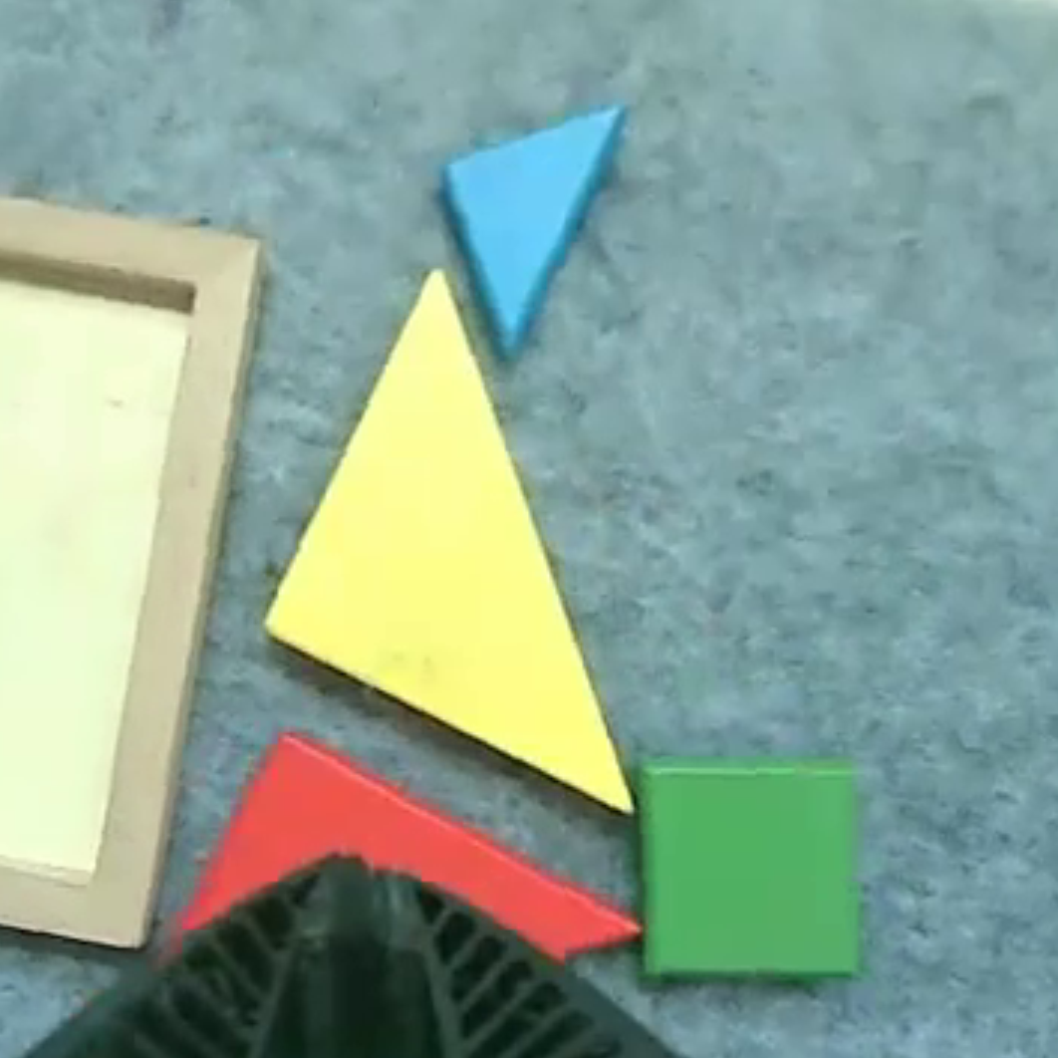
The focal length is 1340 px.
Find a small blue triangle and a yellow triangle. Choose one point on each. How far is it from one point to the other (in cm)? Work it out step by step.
Small blue triangle: pixel (530, 201), depth: about 22.1 cm
Yellow triangle: pixel (437, 569), depth: about 21.9 cm
Gap across the image: about 6.2 cm
Depth gap = 22.1 - 21.9 = 0.2 cm
Straight-line distance = sqrt(gap across the image^2 + depth gap^2) = sqrt(6.2^2 + 0.2^2) = 6.2 cm
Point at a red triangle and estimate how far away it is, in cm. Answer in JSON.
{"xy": [333, 826], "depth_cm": 21.8}
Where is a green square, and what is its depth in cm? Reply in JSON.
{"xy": [748, 868], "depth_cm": 21.6}
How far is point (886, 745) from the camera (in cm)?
22.5
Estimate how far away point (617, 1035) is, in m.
0.10
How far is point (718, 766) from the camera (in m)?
0.22
